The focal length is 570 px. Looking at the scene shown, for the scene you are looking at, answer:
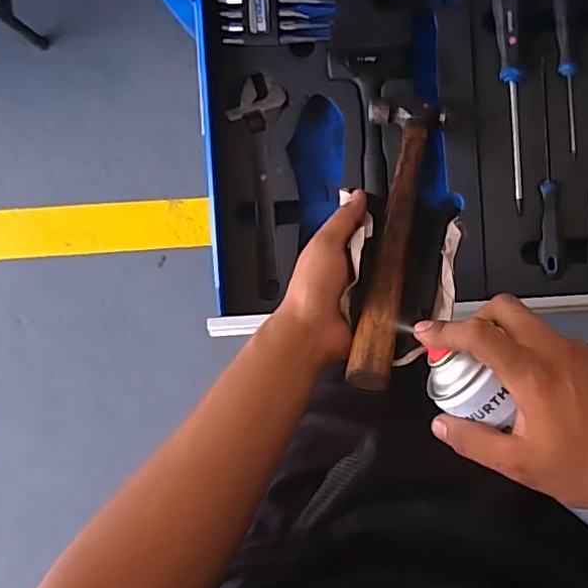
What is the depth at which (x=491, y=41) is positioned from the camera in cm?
58.7

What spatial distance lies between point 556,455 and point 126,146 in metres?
1.274

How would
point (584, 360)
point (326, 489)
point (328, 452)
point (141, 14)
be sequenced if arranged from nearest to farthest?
1. point (584, 360)
2. point (326, 489)
3. point (328, 452)
4. point (141, 14)

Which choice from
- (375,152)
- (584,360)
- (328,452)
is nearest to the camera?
(584,360)

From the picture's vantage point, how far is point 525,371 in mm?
303

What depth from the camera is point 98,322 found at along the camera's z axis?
1391 millimetres

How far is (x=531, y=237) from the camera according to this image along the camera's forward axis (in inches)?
23.57

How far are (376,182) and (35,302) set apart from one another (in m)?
1.034

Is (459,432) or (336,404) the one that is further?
(336,404)

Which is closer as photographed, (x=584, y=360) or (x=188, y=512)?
(x=584, y=360)

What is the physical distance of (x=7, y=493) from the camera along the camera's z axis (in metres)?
1.486

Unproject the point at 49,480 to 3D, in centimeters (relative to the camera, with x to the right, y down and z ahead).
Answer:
(-54.5, 43.3, 148.0)

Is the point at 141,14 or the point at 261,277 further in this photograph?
the point at 141,14

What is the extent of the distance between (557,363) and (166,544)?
0.835ft

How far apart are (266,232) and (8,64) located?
0.950 m

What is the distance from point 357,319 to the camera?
17.60 inches

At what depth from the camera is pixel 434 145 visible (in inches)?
24.20

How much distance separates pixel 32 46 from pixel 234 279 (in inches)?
36.93

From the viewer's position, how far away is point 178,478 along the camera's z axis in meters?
0.383

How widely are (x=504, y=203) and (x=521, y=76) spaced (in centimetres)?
14.2

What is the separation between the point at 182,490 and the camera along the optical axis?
379 mm

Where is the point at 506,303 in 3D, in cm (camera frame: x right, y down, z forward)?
(13.9, 0.6, 34.7)

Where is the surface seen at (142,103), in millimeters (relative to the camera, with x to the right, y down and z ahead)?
(-329, -440, 1372)
